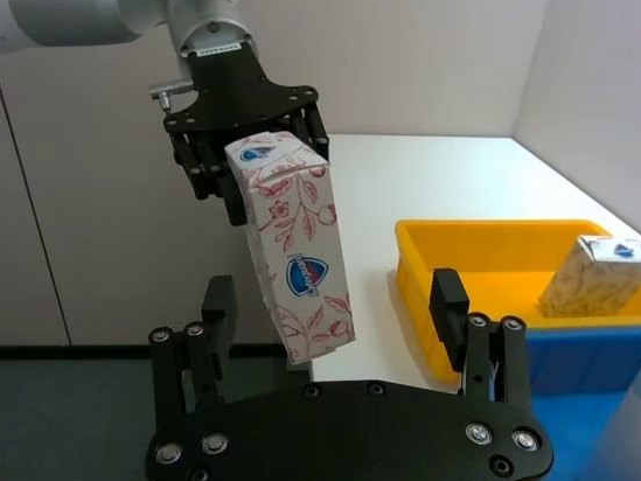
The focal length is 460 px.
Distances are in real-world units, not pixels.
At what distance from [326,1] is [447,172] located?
1.229ft

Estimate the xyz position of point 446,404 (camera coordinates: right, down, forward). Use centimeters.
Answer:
(3.1, 4.1, 11.5)

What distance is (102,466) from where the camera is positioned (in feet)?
3.050

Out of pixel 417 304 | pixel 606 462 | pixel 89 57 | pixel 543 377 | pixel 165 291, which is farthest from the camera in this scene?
pixel 165 291

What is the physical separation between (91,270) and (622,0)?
109.7 cm

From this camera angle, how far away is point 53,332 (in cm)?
111.9

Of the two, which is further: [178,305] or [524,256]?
[178,305]

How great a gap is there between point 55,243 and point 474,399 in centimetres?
106.0

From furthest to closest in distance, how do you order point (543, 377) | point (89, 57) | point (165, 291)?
1. point (165, 291)
2. point (89, 57)
3. point (543, 377)

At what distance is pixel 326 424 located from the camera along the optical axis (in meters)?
0.110

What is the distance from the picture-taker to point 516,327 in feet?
0.478

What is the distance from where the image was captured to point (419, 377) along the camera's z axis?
40.3 centimetres

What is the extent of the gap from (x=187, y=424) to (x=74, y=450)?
1055 mm

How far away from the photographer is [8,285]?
1.035m

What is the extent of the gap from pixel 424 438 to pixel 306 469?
2.8cm

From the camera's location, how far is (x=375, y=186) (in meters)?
0.750

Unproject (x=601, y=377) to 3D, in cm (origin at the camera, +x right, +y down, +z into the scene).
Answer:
(23.1, 11.3, 37.7)

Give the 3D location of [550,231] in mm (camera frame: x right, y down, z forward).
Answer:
(261, -10, 518)

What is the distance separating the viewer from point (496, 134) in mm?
968

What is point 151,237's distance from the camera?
0.988m

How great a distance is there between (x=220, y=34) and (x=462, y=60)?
0.691 m

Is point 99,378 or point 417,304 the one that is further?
point 99,378

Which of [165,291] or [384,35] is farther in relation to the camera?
[165,291]
